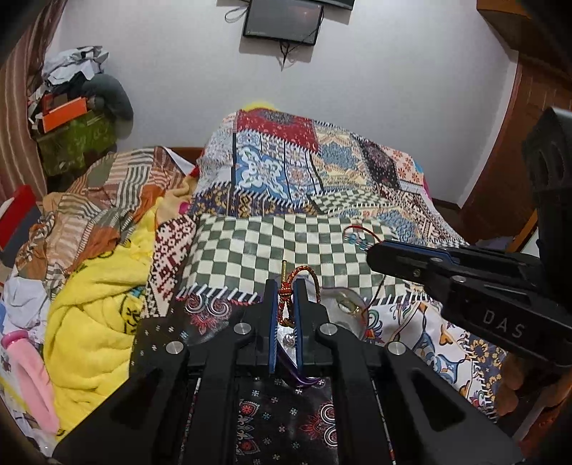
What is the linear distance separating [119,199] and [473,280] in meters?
0.80

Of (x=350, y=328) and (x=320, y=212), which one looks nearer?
(x=350, y=328)

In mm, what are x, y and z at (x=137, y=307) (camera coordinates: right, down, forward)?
(-196, 99, 231)

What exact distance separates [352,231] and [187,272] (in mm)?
200

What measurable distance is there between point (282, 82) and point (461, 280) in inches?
53.07

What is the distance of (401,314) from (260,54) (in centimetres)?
133.5

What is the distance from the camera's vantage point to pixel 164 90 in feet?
3.20

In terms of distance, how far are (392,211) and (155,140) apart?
1473 millimetres

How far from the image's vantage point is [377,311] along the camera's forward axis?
0.21 meters

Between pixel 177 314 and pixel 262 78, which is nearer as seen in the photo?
pixel 177 314

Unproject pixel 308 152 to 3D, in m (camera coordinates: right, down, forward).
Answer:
(0.060, -0.216, 0.568)

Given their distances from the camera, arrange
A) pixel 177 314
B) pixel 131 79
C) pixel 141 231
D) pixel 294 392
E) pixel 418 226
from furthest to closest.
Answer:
pixel 131 79, pixel 418 226, pixel 141 231, pixel 177 314, pixel 294 392

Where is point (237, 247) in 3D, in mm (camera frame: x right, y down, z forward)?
(-52, 16, 229)

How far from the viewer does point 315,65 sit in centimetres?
100.4

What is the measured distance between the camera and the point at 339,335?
0.242 ft

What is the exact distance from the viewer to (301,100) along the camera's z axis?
1.16 metres

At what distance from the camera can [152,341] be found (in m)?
0.17

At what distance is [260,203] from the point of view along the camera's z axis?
409 mm

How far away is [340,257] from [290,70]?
1233 mm

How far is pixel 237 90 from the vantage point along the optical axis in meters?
1.07

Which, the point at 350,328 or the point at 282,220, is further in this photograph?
the point at 282,220

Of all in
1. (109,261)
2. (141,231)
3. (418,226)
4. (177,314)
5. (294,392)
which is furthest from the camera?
(418,226)

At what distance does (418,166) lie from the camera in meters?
0.71
